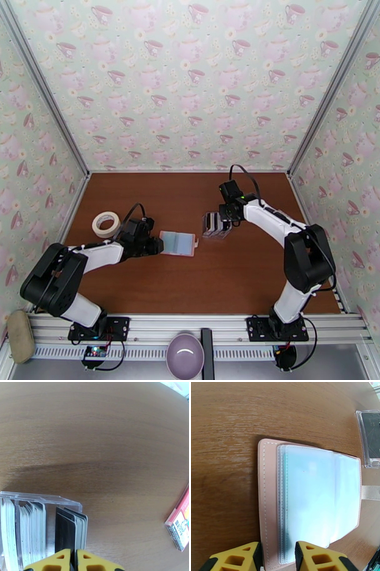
Give the along-axis distance from the fingertip plane to the rainbow-striped block located at [186, 515]. (in cm)
roughly 6.8 cm
Measure the sideways offset of the rainbow-striped block located at [186, 515] from the jaws. (in cm)
right: 19.9 cm
